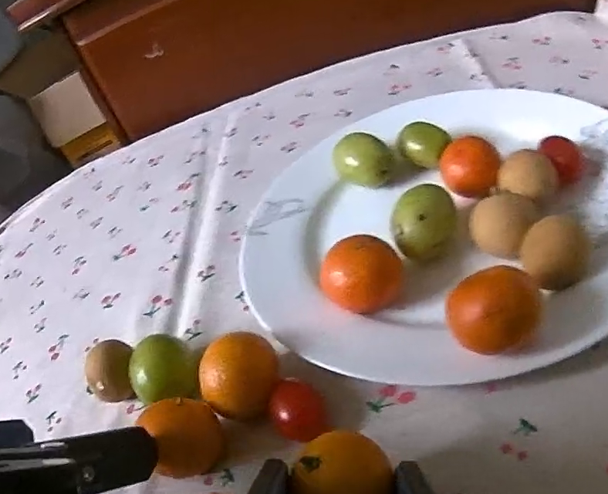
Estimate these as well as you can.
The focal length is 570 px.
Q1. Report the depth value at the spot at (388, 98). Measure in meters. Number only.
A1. 0.378

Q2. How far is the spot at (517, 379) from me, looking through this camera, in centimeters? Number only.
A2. 18.2

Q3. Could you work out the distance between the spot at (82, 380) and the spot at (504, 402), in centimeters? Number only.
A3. 20.5

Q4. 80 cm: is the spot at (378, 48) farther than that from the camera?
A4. No.

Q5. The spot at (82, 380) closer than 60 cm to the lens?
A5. Yes.

